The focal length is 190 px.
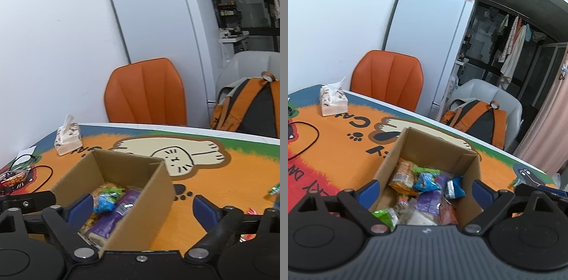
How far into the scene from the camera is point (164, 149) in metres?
0.492

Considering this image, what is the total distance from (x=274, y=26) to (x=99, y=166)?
3119 mm

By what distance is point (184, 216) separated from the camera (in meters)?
0.299

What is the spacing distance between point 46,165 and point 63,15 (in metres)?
0.793

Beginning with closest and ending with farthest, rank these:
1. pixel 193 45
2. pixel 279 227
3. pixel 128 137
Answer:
pixel 279 227 < pixel 128 137 < pixel 193 45

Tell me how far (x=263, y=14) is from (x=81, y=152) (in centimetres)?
313.4

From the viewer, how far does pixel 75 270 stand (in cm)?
4.6

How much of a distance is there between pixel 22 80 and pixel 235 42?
5.987 feet

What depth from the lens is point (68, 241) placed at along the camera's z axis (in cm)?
6.0

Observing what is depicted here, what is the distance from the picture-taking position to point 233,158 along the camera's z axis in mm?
390

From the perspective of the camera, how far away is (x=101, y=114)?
1.130m

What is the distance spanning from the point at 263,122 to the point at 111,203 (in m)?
0.597

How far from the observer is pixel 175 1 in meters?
0.850

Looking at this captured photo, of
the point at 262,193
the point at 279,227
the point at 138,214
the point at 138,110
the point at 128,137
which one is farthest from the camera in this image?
the point at 138,110

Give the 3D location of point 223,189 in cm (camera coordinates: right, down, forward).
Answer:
(15.2, 8.8, 32.6)

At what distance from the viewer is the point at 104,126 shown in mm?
738

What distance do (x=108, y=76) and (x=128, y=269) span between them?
118.4 cm

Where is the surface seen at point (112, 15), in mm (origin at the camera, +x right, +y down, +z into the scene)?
(-182, -814, 1077)

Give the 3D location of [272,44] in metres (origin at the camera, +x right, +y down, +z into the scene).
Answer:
(1.962, -1.456, 2.148)

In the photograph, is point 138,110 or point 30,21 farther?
point 138,110

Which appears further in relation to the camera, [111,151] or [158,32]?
[158,32]

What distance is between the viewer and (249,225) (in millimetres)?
78

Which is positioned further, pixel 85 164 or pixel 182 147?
pixel 182 147
